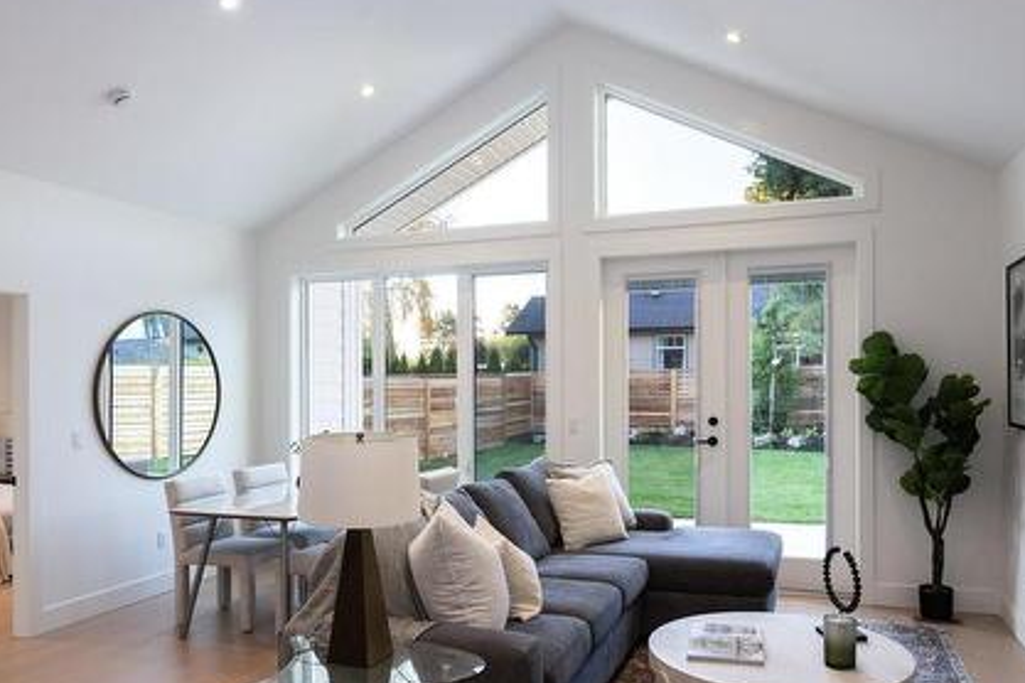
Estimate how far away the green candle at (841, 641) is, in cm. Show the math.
Opposite edges: (839, 613), (839, 670)
Physical size: about 19.6 cm
Apparent size = 670 - 613 = 57 px
Focal length: about 790 px
Distance = focal length * physical size / apparent size = 790 * 19.6 / 57 = 271.6 cm
